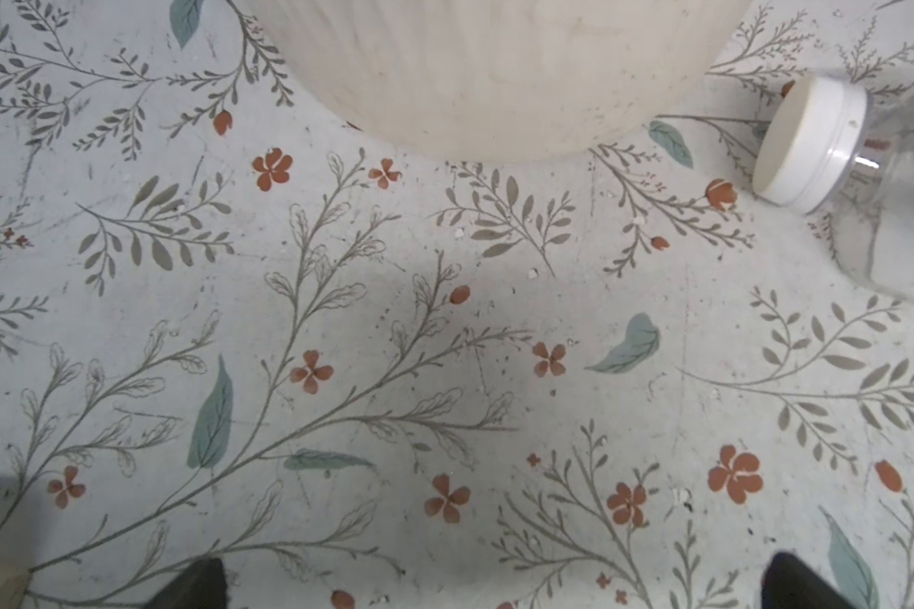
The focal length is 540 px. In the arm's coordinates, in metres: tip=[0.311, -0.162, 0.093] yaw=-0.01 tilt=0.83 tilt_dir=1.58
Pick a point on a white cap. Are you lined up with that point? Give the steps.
White cap: pixel (808, 149)
Going straight down, the gripper lands at: (495, 543)
Offset right in the picture ≈ 0.097 m
Offset up in the picture ≈ 0.107 m
Picture right, in the arm's axes = (cos(yaw), sin(yaw)) = (cos(-0.01), sin(-0.01)) = (1.000, -0.010)
Picture up, in the arm's axes = (-sin(yaw), cos(yaw)) = (0.010, 1.000)
Move = offset right · picture right + offset up · picture up = 0.097 · (1.000, -0.010) + 0.107 · (0.010, 1.000) = (0.098, 0.106) m
New position = tip + move = (0.311, -0.162) + (0.098, 0.106) = (0.409, -0.056) m
Length of the move = √(0.098² + 0.106²) = 0.144 m
Lined up (within 0.02 m)? 0.144 ≥ 0.02, so no
